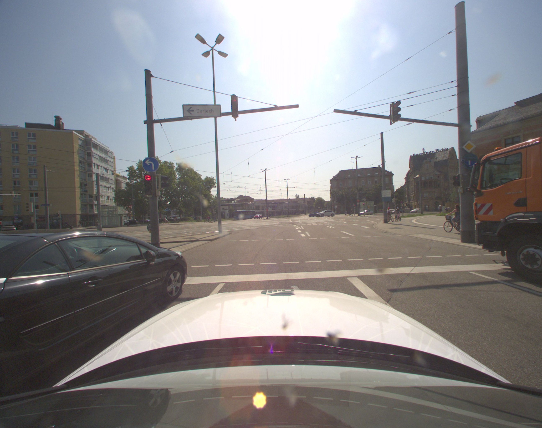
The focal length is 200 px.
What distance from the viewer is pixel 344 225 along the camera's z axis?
888 inches

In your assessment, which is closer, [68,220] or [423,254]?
[423,254]

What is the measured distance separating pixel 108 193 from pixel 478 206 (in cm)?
7804

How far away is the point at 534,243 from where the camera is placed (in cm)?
419

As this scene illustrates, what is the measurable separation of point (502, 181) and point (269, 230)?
597 inches

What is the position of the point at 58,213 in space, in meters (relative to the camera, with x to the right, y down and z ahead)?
(-50.39, 0.26, 47.23)

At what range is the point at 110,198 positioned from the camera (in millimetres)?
61840

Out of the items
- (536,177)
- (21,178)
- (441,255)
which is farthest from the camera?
(21,178)

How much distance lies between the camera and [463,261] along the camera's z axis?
19.9ft

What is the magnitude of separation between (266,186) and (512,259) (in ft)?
176

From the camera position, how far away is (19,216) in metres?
40.1

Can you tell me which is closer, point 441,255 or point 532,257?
point 532,257

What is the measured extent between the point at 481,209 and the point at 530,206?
3.49ft

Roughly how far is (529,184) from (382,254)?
12.8ft

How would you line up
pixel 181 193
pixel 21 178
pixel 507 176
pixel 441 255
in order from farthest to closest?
1. pixel 181 193
2. pixel 21 178
3. pixel 441 255
4. pixel 507 176

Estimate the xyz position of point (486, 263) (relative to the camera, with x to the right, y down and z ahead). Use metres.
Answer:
(6.04, 1.42, 5.78)

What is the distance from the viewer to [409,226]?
57.2 ft

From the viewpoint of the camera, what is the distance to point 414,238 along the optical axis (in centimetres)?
1145

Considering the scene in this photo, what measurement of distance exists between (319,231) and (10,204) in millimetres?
68240

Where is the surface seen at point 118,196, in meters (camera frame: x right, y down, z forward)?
(-42.30, -4.33, 54.92)

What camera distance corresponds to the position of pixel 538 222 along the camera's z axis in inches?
163

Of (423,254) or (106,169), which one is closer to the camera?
(423,254)

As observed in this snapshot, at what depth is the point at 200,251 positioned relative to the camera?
8823mm
